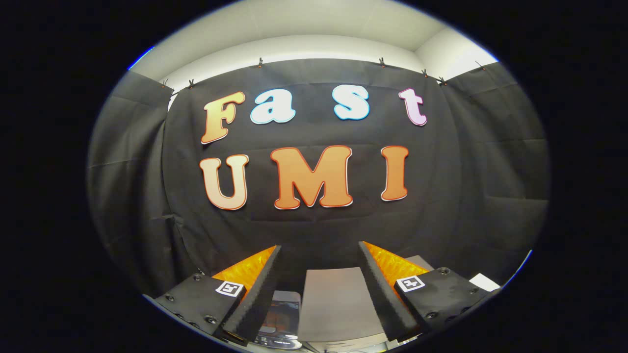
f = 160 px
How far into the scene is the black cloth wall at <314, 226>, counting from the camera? 781 mm
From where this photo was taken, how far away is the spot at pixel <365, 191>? 771 mm
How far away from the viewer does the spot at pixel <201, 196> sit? 752 mm
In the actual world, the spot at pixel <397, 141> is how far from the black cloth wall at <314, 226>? 697 mm
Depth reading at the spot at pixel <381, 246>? 788 mm
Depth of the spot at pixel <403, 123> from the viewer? 801 mm
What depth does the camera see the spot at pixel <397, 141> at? 790 mm
